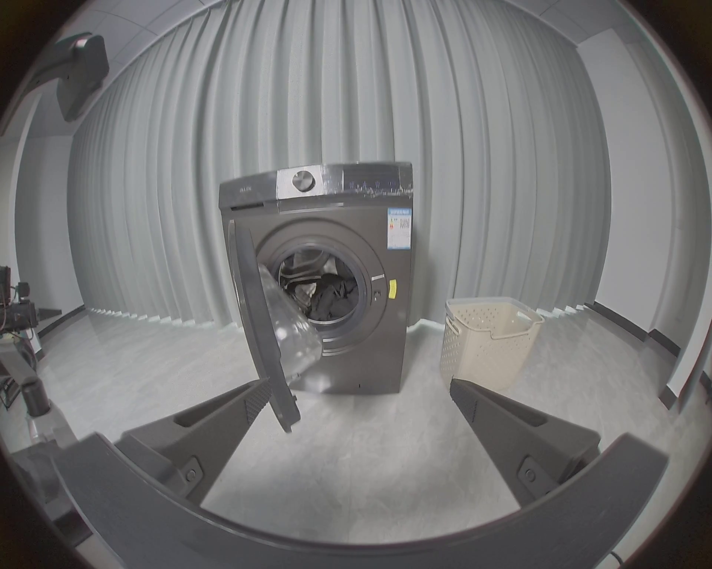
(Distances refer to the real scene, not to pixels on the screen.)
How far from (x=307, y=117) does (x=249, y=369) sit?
136.3cm

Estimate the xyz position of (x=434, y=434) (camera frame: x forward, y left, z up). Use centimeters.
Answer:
(53.8, -27.3, -52.9)

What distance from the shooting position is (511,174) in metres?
0.874

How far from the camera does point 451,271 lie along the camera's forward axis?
43.66 inches

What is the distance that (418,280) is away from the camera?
1.130 meters

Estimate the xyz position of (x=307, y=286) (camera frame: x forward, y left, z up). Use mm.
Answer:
(888, 231, -10)

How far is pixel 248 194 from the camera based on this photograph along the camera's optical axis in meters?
0.487

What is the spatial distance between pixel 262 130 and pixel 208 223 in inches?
26.00

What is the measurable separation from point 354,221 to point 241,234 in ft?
1.037

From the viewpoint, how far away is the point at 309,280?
87.7 cm

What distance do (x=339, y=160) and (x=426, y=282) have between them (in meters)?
0.872

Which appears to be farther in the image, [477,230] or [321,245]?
[477,230]

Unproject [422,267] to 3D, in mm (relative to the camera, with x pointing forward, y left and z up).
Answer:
(1115, -396, 101)

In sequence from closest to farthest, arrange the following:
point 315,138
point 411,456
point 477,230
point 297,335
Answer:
point 297,335
point 411,456
point 315,138
point 477,230

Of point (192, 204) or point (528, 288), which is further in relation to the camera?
point (528, 288)

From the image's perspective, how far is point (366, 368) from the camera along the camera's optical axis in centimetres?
67.1

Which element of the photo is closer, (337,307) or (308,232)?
(308,232)

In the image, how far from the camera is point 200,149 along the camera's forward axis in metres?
0.849

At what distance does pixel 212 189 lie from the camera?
0.921m

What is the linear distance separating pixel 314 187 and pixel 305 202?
0.160 ft

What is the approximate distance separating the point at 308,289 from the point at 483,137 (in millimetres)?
1294

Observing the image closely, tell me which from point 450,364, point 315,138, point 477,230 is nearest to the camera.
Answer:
point 450,364

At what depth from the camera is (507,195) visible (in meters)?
0.925
